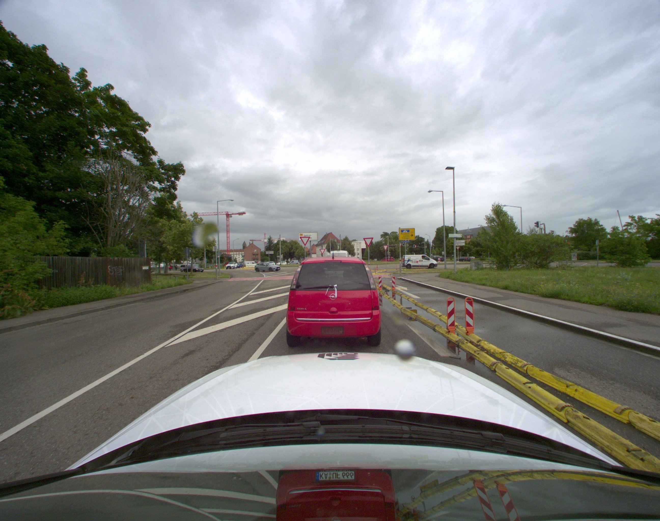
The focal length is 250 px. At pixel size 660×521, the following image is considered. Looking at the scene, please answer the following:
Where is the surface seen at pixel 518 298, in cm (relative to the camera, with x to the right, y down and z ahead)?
(624, 133, 837)

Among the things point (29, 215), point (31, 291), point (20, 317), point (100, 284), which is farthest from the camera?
point (100, 284)

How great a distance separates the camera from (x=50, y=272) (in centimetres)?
889

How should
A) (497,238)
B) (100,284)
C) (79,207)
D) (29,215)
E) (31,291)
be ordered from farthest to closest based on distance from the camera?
(497,238), (79,207), (100,284), (29,215), (31,291)

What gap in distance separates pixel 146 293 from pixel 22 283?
579 centimetres

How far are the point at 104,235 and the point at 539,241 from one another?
32.3 m

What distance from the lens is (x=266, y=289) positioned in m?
13.8

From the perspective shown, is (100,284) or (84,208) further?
(84,208)

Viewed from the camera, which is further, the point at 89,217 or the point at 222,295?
the point at 89,217

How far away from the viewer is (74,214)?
47.4 feet

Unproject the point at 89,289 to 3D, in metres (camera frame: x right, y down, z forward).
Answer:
(-11.25, 1.36, 11.32)

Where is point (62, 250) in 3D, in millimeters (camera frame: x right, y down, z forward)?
(-12552, -402, 11389)

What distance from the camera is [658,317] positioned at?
17.6ft

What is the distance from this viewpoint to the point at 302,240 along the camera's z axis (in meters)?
19.2

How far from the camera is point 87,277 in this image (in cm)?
1180

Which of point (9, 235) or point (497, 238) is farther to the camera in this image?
point (497, 238)

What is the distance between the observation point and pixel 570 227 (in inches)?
2824

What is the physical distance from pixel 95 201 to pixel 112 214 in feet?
3.27

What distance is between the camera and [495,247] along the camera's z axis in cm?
2085

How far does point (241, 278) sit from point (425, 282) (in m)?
19.0

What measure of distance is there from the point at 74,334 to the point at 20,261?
5.25 meters

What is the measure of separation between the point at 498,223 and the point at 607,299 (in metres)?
17.6

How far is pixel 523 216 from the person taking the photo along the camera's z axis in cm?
4221
